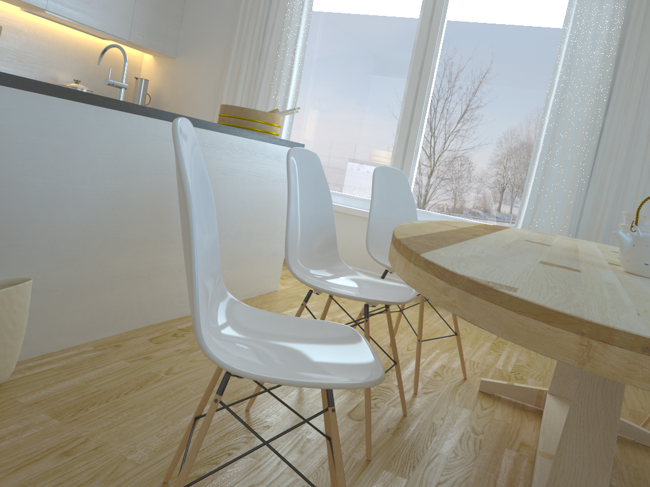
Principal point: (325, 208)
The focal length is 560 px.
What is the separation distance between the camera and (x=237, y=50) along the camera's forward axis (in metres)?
4.89

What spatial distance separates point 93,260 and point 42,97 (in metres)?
0.65

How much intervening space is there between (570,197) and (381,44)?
1880 millimetres

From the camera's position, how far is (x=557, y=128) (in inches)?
150

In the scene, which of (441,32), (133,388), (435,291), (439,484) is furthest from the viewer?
(441,32)

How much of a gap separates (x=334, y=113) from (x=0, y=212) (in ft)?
10.6

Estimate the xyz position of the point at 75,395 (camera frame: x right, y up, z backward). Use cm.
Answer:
(-78, -59, -177)

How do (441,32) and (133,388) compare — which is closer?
(133,388)

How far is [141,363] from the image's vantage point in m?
2.10

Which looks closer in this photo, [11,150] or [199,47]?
[11,150]

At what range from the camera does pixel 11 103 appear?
1714 millimetres

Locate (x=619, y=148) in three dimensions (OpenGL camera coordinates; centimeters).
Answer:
(192, 39, -366)

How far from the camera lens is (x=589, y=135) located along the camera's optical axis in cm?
371

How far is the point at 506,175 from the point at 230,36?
266 cm

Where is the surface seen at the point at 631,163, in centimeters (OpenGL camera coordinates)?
(199, 29, -365)

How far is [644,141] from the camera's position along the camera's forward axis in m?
3.62

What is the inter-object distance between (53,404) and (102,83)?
3912mm

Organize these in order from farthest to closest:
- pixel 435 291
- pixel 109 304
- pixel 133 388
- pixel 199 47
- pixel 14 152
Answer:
1. pixel 199 47
2. pixel 109 304
3. pixel 133 388
4. pixel 14 152
5. pixel 435 291

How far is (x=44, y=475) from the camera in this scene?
1.35 metres

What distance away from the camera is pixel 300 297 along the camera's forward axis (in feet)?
11.6

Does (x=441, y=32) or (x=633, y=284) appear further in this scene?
(x=441, y=32)

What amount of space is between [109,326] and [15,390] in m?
0.58

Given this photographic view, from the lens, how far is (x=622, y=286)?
1168 millimetres
